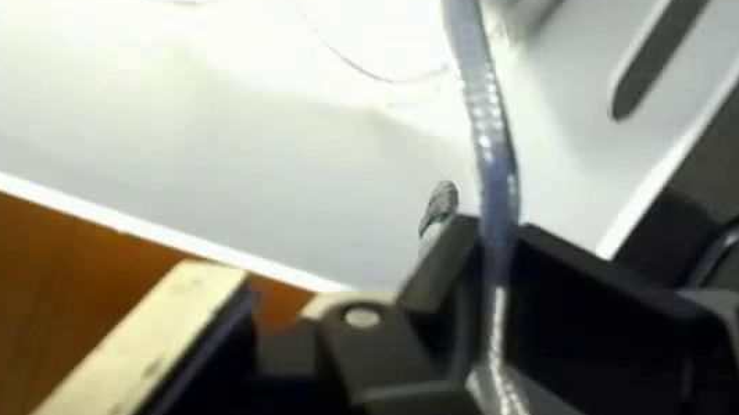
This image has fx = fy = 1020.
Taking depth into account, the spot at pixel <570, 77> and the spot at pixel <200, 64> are 18.5 centimeters apart.
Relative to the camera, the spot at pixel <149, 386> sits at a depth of 11.1 centimeters.
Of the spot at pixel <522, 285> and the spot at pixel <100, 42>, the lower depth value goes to the spot at pixel <522, 285>.
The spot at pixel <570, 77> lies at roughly 48.3 centimeters from the camera.
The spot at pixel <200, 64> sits 51.8 centimeters from the camera.
